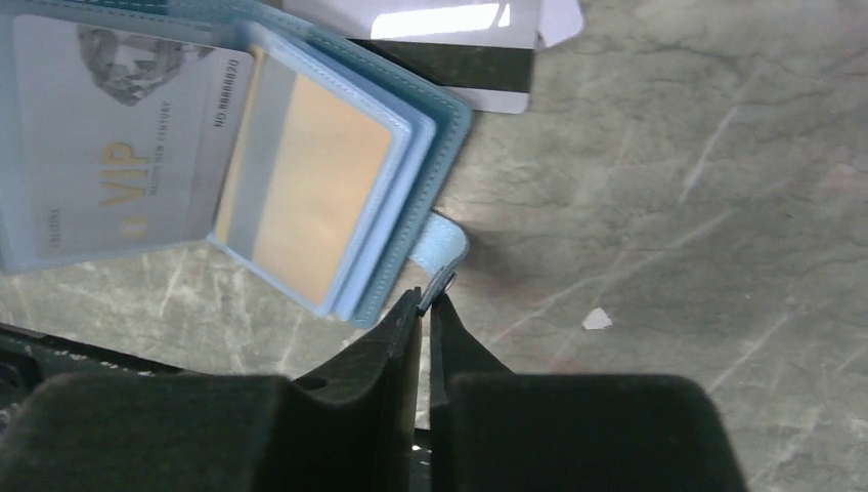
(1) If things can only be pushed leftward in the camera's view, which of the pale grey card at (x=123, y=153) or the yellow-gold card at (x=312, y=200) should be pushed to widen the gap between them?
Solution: the pale grey card
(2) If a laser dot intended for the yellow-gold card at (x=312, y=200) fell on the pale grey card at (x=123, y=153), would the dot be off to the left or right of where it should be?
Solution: left
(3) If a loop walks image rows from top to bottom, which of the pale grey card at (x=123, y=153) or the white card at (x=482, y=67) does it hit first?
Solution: the white card
